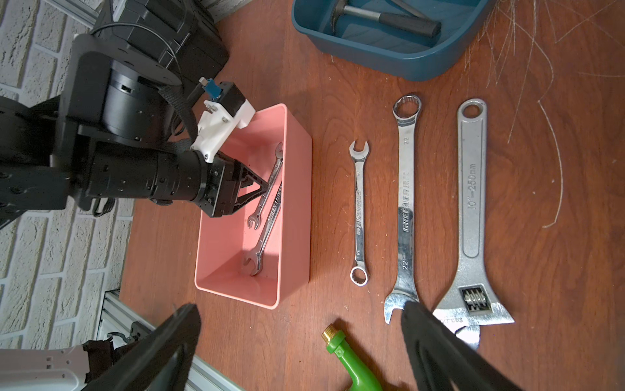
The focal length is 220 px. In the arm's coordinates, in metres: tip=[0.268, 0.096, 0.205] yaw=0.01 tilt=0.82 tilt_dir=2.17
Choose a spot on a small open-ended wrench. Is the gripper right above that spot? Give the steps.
Small open-ended wrench: pixel (252, 262)
Where the gripper would land: (390, 268)
Error right in the image ≈ -0.224 m
Error up in the image ≈ -0.007 m, after correcting for the viewing angle (in raw pixels, the point is above the landing spot)
Image right, in the arm's axes = (cos(yaw), sin(yaw)) = (cos(0.01), sin(0.01)) = (1.000, 0.010)
Image up, in the arm's axes = (-sin(yaw), cos(yaw)) = (-0.010, 1.000)
Move = error right × image right + error up × image up = -0.224 × (1.000, 0.010) + (-0.007) × (-0.010, 1.000) = (-0.224, -0.009) m
New position = tip + move = (0.268, 0.096) + (-0.224, -0.009) = (0.044, 0.087) m
Distance to move = √((-0.224)² + (-0.009)²) = 0.224 m
Lined up (within 0.02 m)? 0.224 ≥ 0.02, so no
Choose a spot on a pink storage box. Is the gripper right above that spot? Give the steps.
Pink storage box: pixel (226, 237)
Where the gripper would land: (390, 268)
Error right in the image ≈ -0.254 m
Error up in the image ≈ 0.033 m
Image right, in the arm's axes = (cos(yaw), sin(yaw)) = (cos(0.01), sin(0.01)) = (1.000, 0.010)
Image up, in the arm's axes = (-sin(yaw), cos(yaw)) = (-0.010, 1.000)
Move = error right × image right + error up × image up = -0.254 × (1.000, 0.010) + 0.033 × (-0.010, 1.000) = (-0.254, 0.030) m
New position = tip + move = (0.268, 0.096) + (-0.254, 0.030) = (0.014, 0.126) m
Distance to move = √((-0.254)² + 0.030²) = 0.256 m
Lined up (within 0.02 m)? 0.256 ≥ 0.02, so no
